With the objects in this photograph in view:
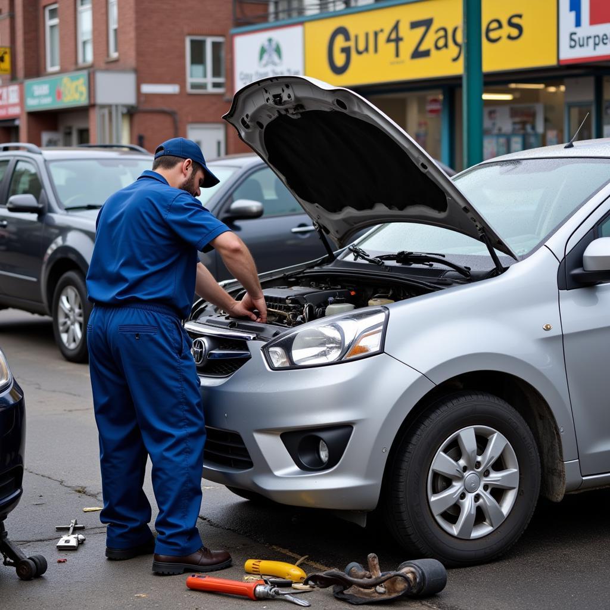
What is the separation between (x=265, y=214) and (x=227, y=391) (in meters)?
6.14

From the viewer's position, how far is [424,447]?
430 centimetres

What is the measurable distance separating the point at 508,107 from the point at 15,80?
73.4 feet

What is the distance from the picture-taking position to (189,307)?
4629 mm

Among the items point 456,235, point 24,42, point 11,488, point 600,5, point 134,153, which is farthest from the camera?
point 24,42

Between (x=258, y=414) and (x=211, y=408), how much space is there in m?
0.33

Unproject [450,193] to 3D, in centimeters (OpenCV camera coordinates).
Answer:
(61, -47, 462)

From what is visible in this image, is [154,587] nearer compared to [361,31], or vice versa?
[154,587]

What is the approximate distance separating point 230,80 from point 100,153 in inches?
834

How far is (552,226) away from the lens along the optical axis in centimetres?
492

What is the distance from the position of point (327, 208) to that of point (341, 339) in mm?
1673

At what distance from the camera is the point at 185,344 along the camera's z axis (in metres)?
4.57

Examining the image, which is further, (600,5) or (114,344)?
(600,5)

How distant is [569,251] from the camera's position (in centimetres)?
470

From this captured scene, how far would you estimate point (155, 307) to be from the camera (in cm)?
450

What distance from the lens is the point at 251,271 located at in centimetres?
470

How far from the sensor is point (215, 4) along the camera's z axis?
3241 cm

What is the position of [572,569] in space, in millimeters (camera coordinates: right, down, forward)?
(1099, 1087, 4504)

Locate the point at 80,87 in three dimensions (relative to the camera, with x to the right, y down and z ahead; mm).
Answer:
(-6568, -6342, 31984)

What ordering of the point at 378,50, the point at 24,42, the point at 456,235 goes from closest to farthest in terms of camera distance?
the point at 456,235 < the point at 378,50 < the point at 24,42

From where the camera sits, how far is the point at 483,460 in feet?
14.6

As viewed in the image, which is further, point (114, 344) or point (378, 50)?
point (378, 50)

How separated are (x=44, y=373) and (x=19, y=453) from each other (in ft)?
17.8
